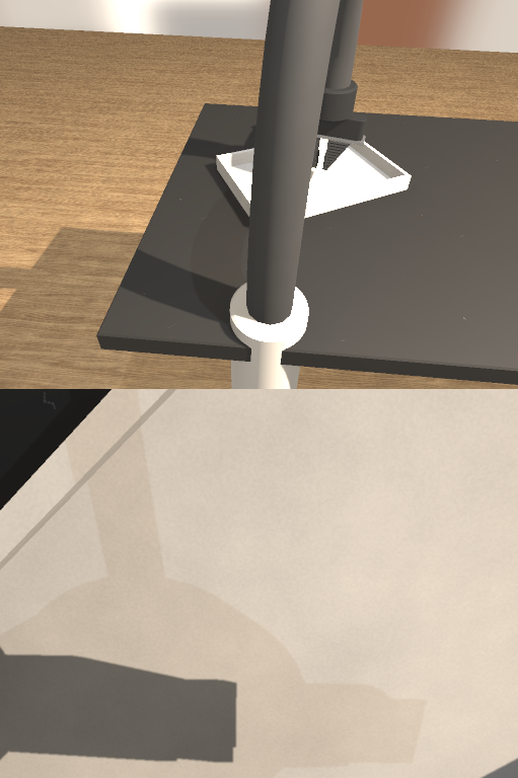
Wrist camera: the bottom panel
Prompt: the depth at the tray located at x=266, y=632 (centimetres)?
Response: Around 14.1 cm.

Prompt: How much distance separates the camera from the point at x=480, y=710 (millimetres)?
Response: Roughly 155 mm.

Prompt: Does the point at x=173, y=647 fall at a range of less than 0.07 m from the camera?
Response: no

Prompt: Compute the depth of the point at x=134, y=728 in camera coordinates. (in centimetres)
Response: The point at x=134, y=728 sits about 15.3 cm away.

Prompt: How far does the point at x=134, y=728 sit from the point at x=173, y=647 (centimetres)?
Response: About 3.4 cm apart.

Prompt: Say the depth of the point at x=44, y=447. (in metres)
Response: Roughly 0.121 m from the viewpoint.

